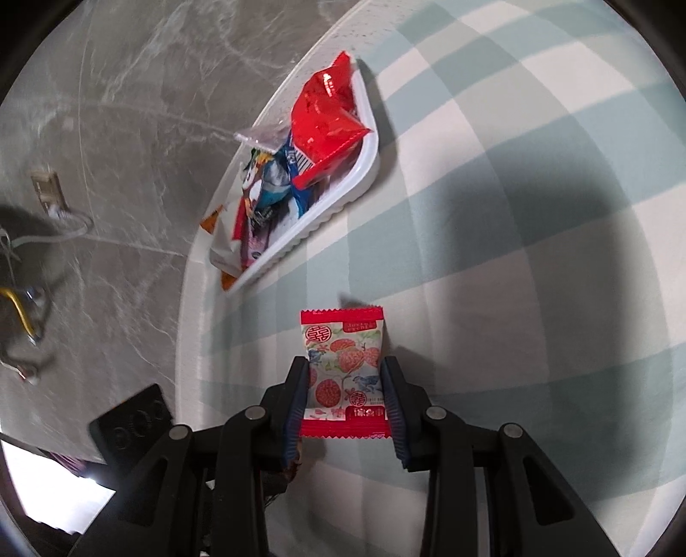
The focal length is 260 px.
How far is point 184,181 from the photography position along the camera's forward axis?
1.215 feet

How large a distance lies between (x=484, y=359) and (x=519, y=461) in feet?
0.160

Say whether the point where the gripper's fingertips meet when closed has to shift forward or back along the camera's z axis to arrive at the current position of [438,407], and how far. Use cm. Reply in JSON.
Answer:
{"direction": "back", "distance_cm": 5.2}

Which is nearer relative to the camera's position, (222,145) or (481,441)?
(481,441)

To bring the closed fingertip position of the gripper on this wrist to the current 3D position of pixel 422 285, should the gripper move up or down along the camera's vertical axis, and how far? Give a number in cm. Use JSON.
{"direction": "up", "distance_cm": 4.2}

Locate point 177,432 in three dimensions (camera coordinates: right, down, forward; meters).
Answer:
(-0.052, 0.042, 0.062)

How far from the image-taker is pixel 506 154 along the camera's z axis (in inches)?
3.61

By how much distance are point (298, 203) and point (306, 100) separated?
0.105 meters

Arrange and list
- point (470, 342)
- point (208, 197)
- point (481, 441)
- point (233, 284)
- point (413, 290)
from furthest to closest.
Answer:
point (208, 197) → point (233, 284) → point (413, 290) → point (470, 342) → point (481, 441)

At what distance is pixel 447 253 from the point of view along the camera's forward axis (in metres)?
0.114

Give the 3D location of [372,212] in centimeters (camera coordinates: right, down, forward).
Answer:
(1.7, -5.3, 15.9)

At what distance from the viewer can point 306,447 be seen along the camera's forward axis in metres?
0.177

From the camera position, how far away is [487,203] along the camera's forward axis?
99mm

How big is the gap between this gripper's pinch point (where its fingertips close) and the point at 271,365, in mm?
133

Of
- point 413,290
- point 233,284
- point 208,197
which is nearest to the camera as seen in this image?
point 413,290

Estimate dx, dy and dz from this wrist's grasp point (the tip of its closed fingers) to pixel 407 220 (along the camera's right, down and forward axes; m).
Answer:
(0.033, -0.078, 0.007)

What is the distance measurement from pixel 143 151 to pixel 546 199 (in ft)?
1.595

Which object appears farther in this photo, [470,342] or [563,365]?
[470,342]

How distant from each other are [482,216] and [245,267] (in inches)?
10.09

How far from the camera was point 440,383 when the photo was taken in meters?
0.107

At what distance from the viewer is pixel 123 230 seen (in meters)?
0.464

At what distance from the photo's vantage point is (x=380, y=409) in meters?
0.109

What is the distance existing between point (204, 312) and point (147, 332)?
0.183 m

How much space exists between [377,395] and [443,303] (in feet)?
0.166

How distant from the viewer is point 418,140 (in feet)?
0.443

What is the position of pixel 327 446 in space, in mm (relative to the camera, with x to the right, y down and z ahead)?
(-12, 102, 159)
